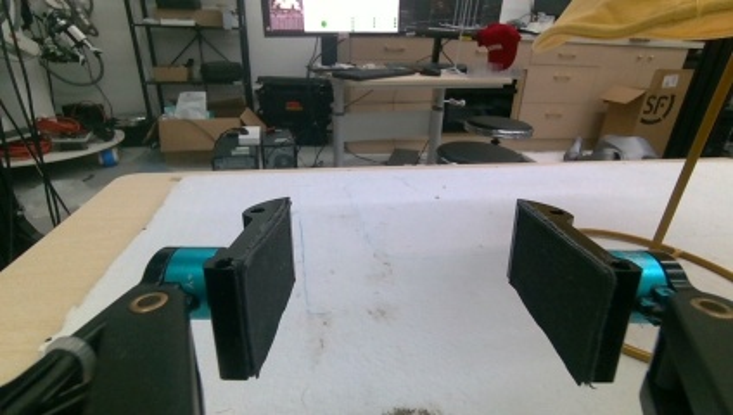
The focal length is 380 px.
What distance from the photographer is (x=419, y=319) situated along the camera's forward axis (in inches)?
8.92

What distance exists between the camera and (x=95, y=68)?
259.7cm

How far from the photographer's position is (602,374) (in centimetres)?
7.2

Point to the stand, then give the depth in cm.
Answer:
(692, 165), 22.1 cm

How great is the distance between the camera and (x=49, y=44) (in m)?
2.039

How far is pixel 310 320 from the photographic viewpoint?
0.725 feet

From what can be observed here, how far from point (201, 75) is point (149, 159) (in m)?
0.717

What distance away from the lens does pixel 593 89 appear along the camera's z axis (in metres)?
2.833

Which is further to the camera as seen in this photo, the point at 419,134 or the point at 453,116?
the point at 453,116

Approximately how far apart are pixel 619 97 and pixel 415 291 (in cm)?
313.7

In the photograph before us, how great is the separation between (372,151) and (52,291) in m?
2.460

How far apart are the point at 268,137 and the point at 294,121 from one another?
101.0 cm

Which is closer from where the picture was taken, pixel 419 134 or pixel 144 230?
pixel 144 230

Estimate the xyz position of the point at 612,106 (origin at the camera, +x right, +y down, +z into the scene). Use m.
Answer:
(1.832, -0.753, 2.774)

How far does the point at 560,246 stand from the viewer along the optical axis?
0.081 meters

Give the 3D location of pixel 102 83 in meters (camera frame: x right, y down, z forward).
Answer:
(-1.881, -0.881, 2.652)

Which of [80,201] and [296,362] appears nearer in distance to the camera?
[296,362]

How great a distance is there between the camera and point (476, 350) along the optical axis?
0.205 m
